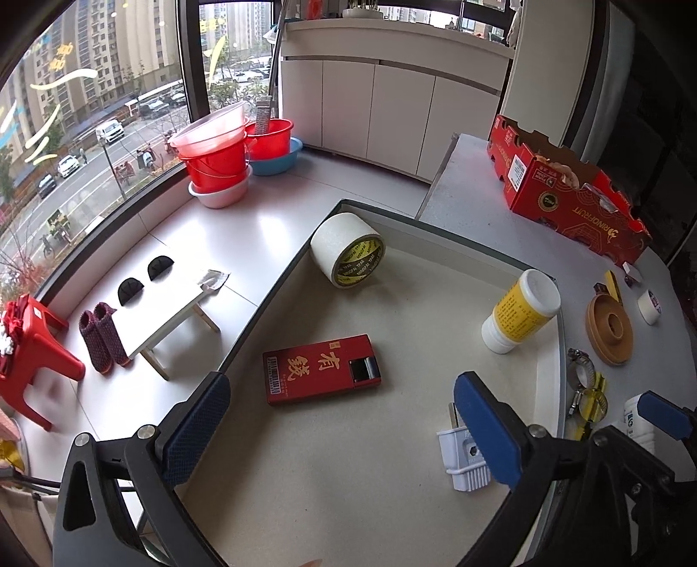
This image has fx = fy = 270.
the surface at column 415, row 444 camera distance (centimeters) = 13.9
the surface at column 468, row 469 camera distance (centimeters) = 11.4
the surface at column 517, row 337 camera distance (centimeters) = 15.0
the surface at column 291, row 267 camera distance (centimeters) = 17.2
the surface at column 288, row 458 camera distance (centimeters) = 13.1
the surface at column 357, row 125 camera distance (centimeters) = 116.6
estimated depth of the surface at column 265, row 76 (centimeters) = 111.2
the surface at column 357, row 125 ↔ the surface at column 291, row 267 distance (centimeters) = 131.8
